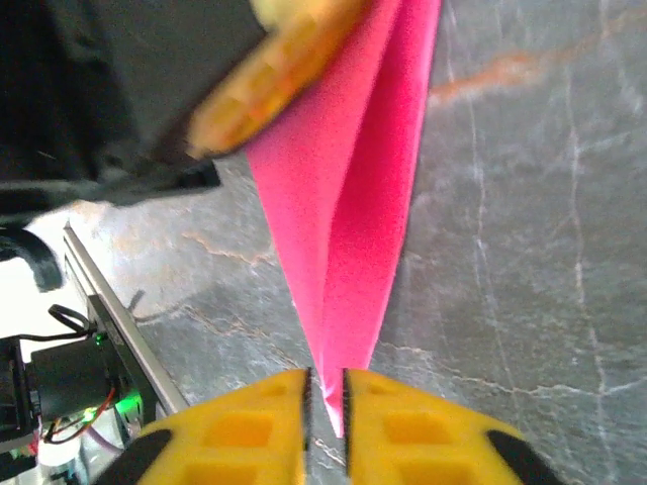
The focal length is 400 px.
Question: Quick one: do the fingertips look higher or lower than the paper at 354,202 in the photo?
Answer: lower

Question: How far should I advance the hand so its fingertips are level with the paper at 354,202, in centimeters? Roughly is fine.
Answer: 4

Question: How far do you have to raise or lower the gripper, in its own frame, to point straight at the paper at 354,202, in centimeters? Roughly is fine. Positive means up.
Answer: 3

